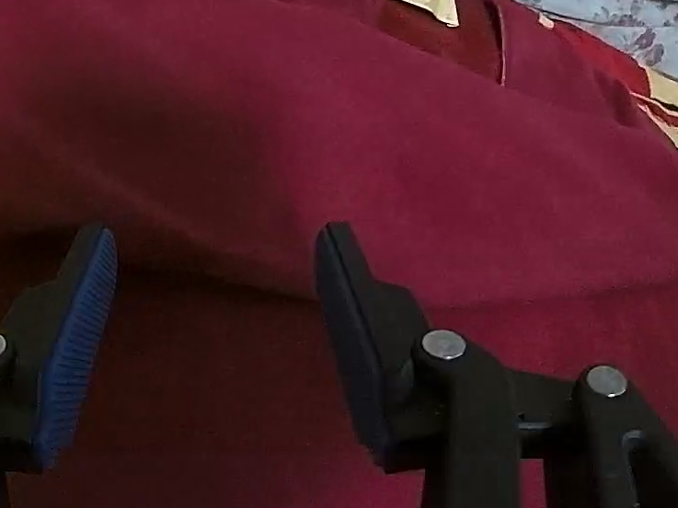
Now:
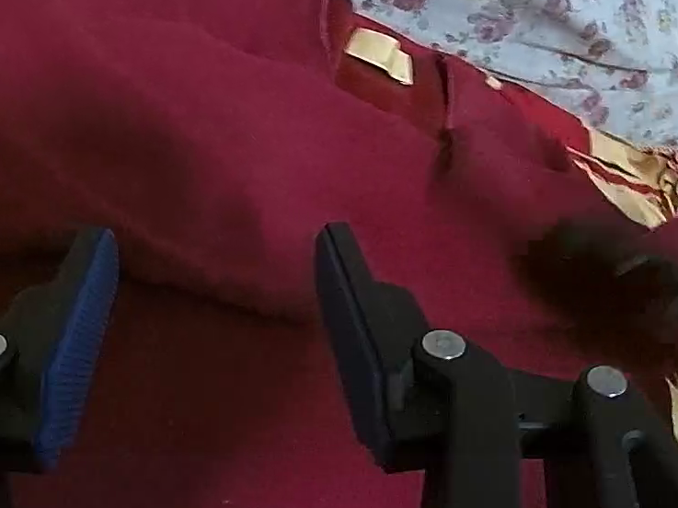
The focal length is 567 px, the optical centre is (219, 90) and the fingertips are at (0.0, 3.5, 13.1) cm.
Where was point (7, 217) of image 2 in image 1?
out of view
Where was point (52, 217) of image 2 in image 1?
[49, 201]
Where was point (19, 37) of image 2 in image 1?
[9, 0]
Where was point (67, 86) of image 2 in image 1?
[66, 51]
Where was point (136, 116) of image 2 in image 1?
[144, 72]
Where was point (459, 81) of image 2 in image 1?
[510, 21]
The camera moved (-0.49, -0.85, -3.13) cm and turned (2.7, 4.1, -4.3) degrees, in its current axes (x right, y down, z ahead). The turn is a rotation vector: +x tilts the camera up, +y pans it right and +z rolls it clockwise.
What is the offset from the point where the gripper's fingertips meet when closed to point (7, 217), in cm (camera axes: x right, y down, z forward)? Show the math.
Match in image 1: out of view, so can't triangulate
Depth by eye ≈ 15.3 cm
Right of the camera ≈ -6.1 cm
Down from the camera ≈ 3.7 cm
From the fingertips = (right, down, depth) - fingertips = (-6.1, 3.7, 15.3) - (0.0, 3.5, 13.1) = (-6.1, 0.2, 2.2) cm
Would the fingertips close on that exact spot? no
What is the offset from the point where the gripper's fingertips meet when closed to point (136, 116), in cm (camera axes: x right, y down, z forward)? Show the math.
Match in image 1: (144, 72)
Lens distortion: small
Corrected for the turn = (144, 72) rotated by (-2.7, -4.1, 4.3) degrees = (103, 91)
Disparity in x = 103 - 136 = -33 px
Pixels from centre = 103 - 219 = -116 px
Depth = (focal length * move right - pixels from centre * move ahead) / disparity = (567 * (-0.49) - (-116) * (-3.13)) / (-33) = (-277.83 - 363.08) / (-33) = -640.91 / (-33) = 19.4 cm
Right of the camera = (x - centre x) * depth / focal length = (136 - 219) * 19.4 / 567 = -2.8 cm
Down from the camera = (y - centre y) * depth / focal length = (116 - 90) * 19.4 / 567 = 0.9 cm
From the fingertips = (right, down, depth) - fingertips = (-2.8, 0.9, 19.4) - (0.0, 3.5, 13.1) = (-2.8, -2.6, 6.3) cm
Would the fingertips close on that exact spot? no
